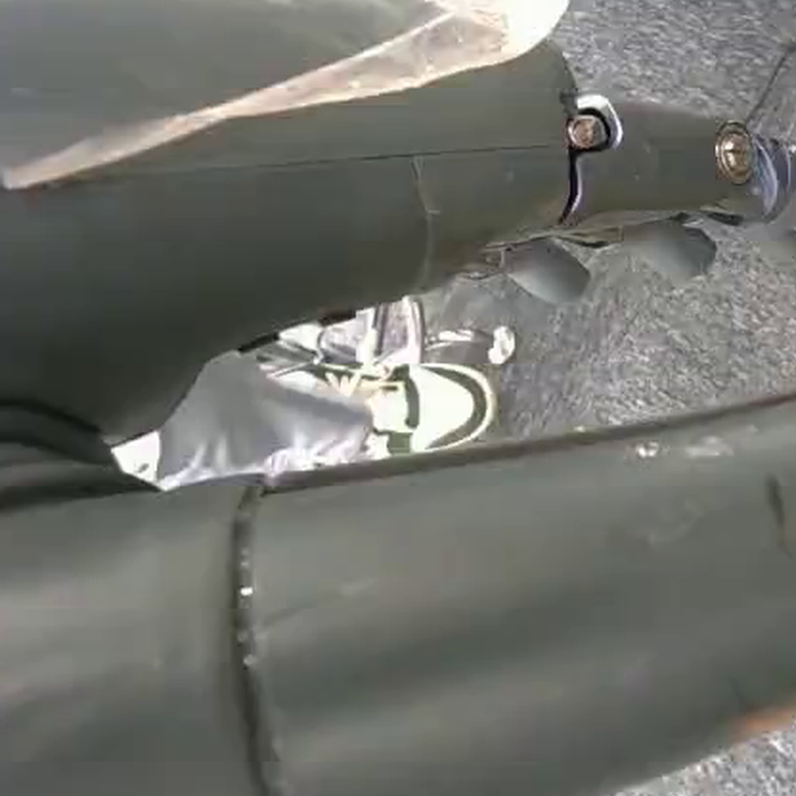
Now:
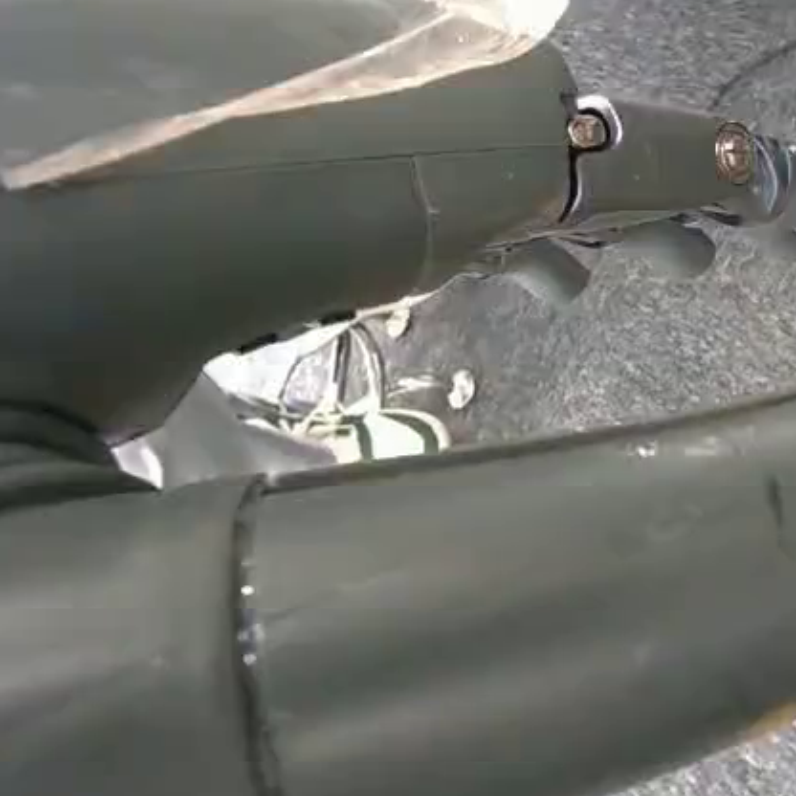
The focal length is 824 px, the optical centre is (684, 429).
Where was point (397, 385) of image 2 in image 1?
[436, 338]
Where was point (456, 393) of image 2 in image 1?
[495, 349]
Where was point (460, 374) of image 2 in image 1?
[500, 329]
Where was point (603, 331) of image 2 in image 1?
[650, 297]
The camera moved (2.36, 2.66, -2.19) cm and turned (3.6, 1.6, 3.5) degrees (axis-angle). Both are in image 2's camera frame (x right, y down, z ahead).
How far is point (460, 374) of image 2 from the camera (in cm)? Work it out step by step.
Same point in image 1: (500, 329)
Lens distortion: small
Corrected for the turn = (500, 329) rotated by (-3.6, -1.6, -3.5) degrees = (473, 393)
Parallax in y = 393 - 374 = 19 px
Pixels from centre = 393 - 429 = -36 px
Depth = (focal length * move down - pixels from centre * move ahead) / parallax = (824 * 2.66 - (-36) * (-2.19)) / 19 = (2191.84 - 78.84) / 19 = 2113 / 19 = 111.2 cm
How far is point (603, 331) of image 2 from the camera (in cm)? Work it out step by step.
Same point in image 1: (650, 297)
Lens distortion: small
Corrected for the turn = (650, 297) rotated by (-3.6, -1.6, -3.5) degrees = (621, 352)
Parallax in y = 352 - 331 = 21 px
Pixels from centre = 352 - 429 = -77 px
Depth = (focal length * move down - pixels from centre * move ahead) / parallax = (824 * 2.66 - (-77) * (-2.19)) / 21 = (2191.84 - 168.63) / 21 = 2023.21 / 21 = 96.3 cm
